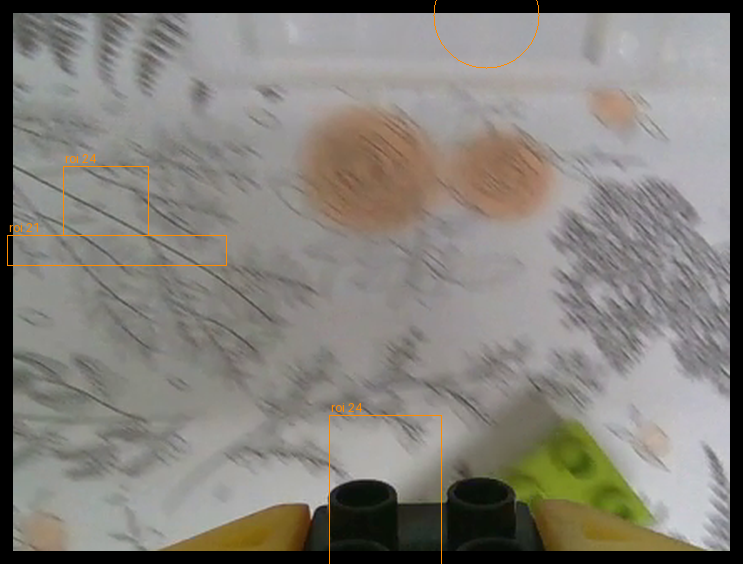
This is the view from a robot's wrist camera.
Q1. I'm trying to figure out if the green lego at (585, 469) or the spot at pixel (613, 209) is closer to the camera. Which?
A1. The green lego at (585, 469).

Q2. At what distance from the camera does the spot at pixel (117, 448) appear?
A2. Approximately 19.0 cm.

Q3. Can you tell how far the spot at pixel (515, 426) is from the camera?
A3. Approximately 18.5 cm.

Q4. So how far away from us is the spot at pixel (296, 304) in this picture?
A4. Approximately 19.5 cm.

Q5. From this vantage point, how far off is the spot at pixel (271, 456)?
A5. Approximately 18.7 cm.

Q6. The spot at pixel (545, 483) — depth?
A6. Approximately 16.4 cm.

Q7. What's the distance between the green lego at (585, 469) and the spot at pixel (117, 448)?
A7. Approximately 13.1 cm.

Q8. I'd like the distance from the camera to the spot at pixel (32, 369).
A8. Approximately 19.5 cm.

